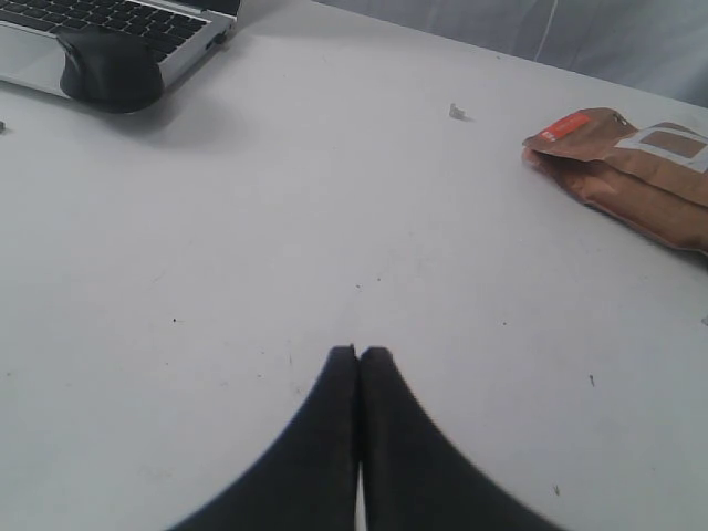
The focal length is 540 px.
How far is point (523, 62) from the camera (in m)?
0.67
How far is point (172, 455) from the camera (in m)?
0.24
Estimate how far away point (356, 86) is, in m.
0.54
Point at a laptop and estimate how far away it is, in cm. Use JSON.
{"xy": [178, 32], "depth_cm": 51.3}
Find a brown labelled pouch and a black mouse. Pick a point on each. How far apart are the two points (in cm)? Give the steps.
Brown labelled pouch: pixel (645, 176), depth: about 41.7 cm
Black mouse: pixel (112, 74), depth: about 38.9 cm
Offset in the image plane: about 39.8 cm
Depth offset = 41.7 - 38.9 = 2.8 cm
Total distance = sqrt(offset in the image plane^2 + depth offset^2) = sqrt(39.8^2 + 2.8^2) = 39.9 cm
